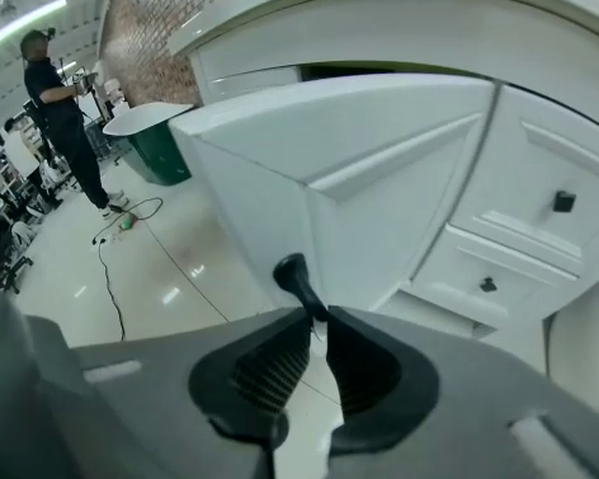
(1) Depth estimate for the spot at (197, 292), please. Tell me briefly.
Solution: 752 mm, roughly.
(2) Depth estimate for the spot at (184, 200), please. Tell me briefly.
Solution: Close to 1206 mm.
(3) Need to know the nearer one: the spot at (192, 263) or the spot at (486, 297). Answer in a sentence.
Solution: I'd say the spot at (486, 297).
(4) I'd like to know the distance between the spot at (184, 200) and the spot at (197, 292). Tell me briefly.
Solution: Estimated: 755 mm.
